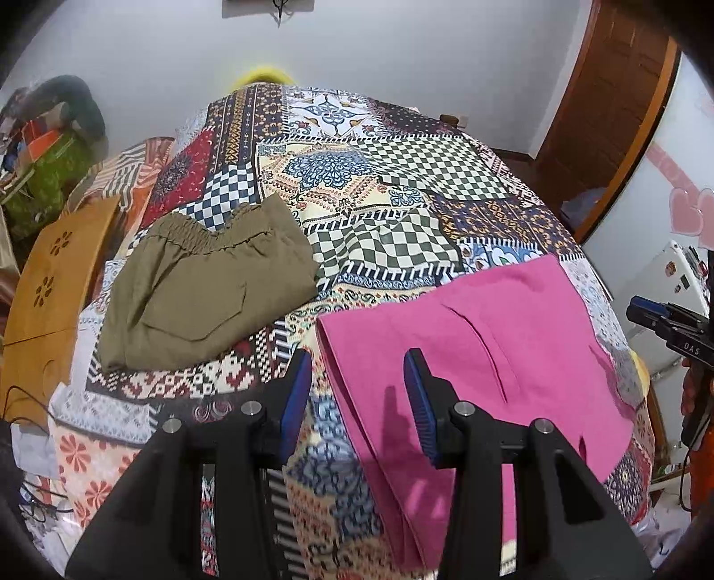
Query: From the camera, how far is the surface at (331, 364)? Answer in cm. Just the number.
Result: 18.4
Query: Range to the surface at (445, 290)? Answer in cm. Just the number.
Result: 24.4
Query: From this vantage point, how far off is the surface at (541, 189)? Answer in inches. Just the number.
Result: 63.9
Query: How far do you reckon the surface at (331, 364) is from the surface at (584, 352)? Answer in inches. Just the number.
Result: 11.8
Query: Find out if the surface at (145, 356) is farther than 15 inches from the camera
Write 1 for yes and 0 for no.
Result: 0
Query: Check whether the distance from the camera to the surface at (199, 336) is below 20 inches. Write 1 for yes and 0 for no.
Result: 1
